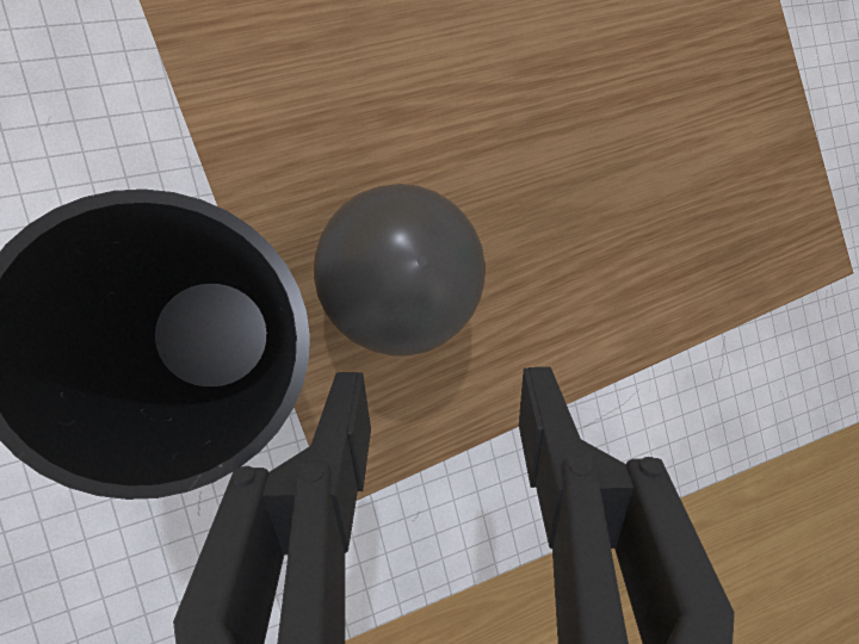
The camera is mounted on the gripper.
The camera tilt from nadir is 16°.
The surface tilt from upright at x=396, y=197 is 42°.
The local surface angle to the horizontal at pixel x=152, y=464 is 84°.
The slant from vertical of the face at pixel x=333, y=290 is 28°.
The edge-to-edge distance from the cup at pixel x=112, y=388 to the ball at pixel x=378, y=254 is 15 millimeters.
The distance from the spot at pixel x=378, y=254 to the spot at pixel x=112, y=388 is 91 millimeters.
